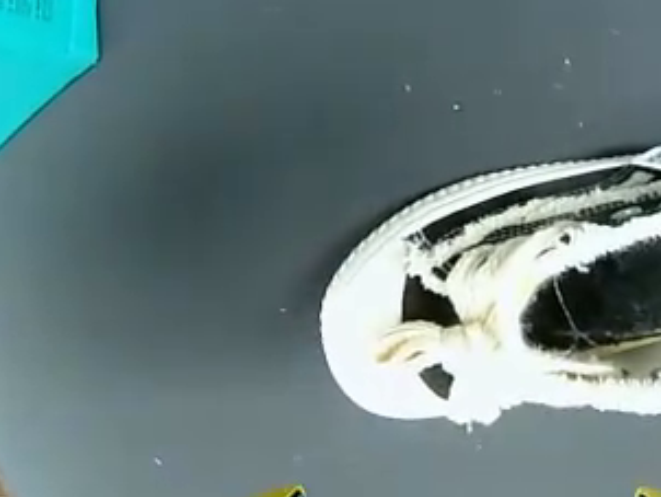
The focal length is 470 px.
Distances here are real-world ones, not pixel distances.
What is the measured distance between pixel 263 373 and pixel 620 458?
220mm

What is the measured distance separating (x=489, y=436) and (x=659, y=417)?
10.4 centimetres

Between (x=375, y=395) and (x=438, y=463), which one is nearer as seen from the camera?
(x=375, y=395)

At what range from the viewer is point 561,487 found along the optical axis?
0.223 m

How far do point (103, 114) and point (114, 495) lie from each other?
0.294m

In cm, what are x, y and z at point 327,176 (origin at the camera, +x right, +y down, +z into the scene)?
(-0.3, -3.7, 23.6)

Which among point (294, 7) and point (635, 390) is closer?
point (635, 390)

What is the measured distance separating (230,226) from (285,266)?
3.9 cm

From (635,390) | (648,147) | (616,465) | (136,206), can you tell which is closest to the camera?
(635,390)

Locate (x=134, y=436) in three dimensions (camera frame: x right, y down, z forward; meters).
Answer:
(-0.156, 0.128, 0.307)

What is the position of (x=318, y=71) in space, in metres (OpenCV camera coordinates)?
(-0.011, -0.092, 0.231)

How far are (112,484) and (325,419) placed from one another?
223mm

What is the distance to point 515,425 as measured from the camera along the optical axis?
0.227 metres

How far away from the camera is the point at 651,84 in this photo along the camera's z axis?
0.183 metres

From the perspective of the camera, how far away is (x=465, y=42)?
0.208 metres

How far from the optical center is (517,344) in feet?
0.467

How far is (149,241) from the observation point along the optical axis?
0.274 metres

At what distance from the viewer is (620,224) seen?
5.02 inches

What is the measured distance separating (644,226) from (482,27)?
13.4cm

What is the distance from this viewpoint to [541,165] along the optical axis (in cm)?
20.5

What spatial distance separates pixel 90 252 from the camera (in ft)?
0.953

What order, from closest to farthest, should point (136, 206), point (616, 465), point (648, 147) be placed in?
1. point (648, 147)
2. point (616, 465)
3. point (136, 206)

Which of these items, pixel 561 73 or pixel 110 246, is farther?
pixel 110 246
